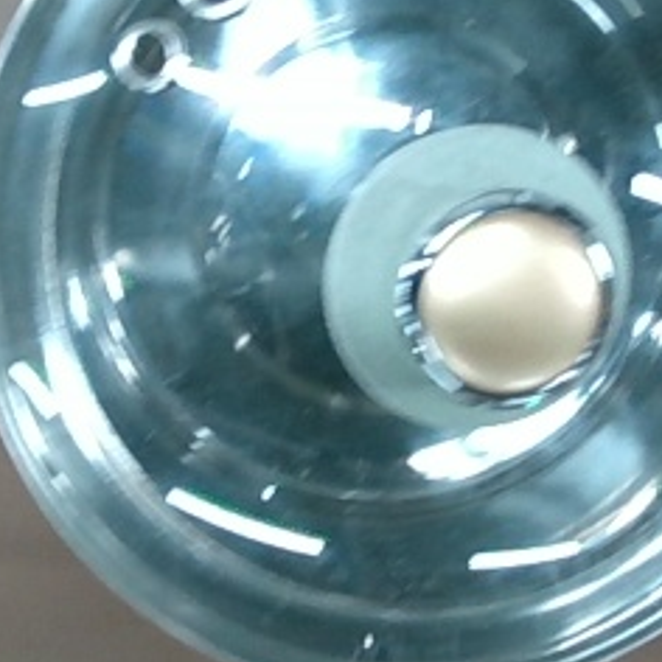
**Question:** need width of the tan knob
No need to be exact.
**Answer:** Approx. 4 cm.

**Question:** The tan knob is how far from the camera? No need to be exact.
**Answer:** Approx. 22 cm.

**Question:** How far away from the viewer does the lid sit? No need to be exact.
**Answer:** Approx. 23 cm.

